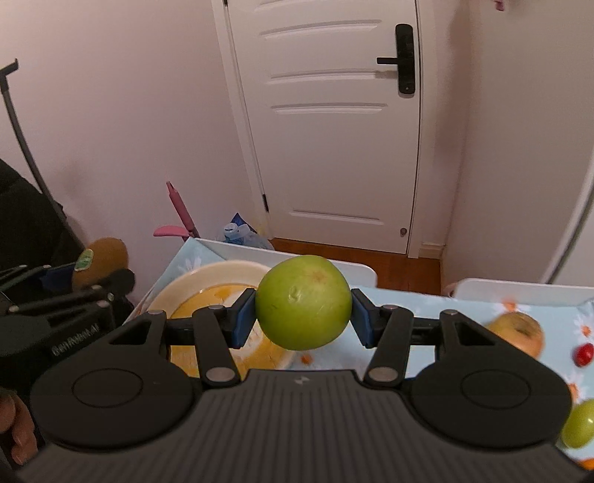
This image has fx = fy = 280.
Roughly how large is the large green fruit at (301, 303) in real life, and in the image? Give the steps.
Actual span ~ 4.4 cm
Opposite edges: (257, 318), (349, 287)
Apparent span = sqrt((349 - 257)**2 + (318 - 287)**2) = 97 px
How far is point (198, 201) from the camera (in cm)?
108.0
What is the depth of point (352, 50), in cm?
88.7
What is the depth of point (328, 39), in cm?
88.5
